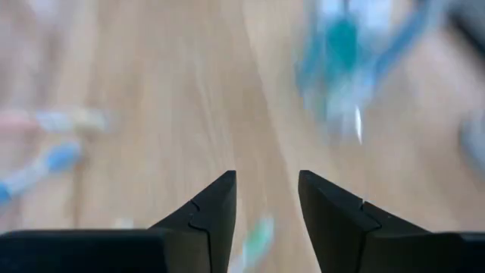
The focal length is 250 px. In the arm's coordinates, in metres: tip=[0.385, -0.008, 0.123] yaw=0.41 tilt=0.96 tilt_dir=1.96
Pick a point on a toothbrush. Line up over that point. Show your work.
Toothbrush: pixel (256, 246)
Going straight down, the gripper lands at: (252, 238)
Error right in the image ≈ 0.003 m
Error up in the image ≈ -0.006 m
Image right, in the arm's axes = (cos(yaw), sin(yaw)) = (cos(0.41), sin(0.41)) = (0.917, 0.399)
Image up, in the arm's axes = (-sin(yaw), cos(yaw)) = (-0.399, 0.917)
Move = error right × image right + error up × image up = 0.003 × (0.917, 0.399) + (-0.006) × (-0.399, 0.917) = (0.005, -0.004) m
Goal = tip + move = (0.385, -0.008) + (0.005, -0.004) = (0.390, -0.012) m
Length of the move = √(0.005² + (-0.004)²) = 0.006 m
Lined up already (within 0.02 m)? 0.006 < 0.02, so yes
